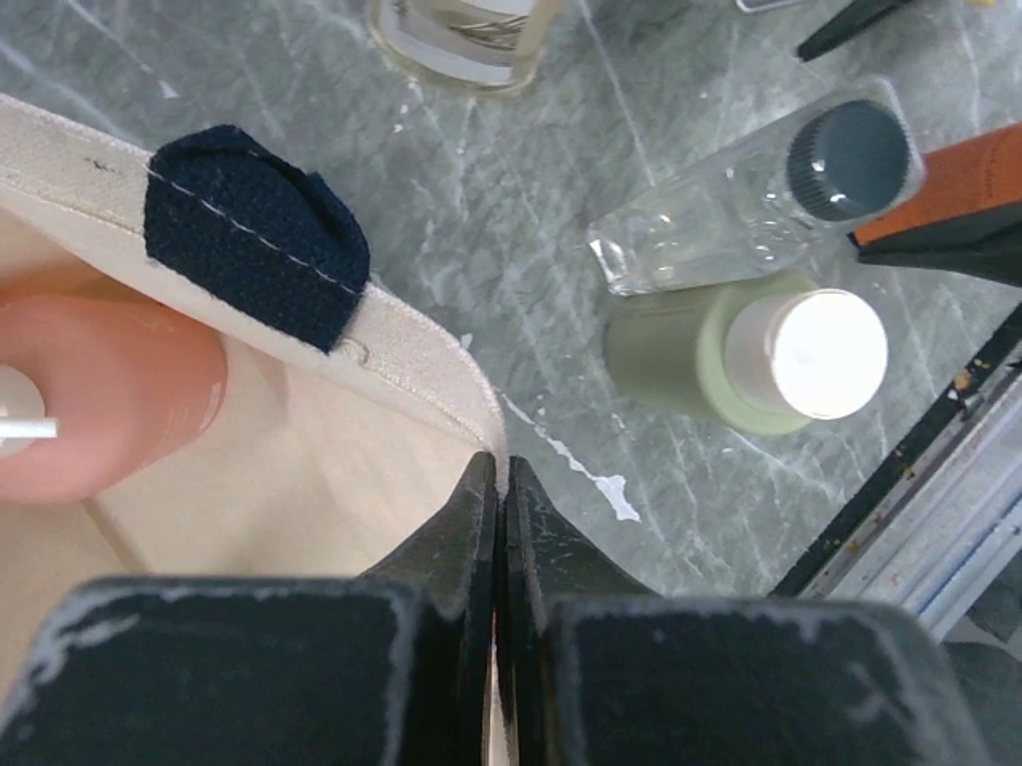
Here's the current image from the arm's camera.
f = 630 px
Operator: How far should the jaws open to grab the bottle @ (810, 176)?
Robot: Close to 44mm.
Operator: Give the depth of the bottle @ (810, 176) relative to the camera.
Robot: Somewhere near 194mm.
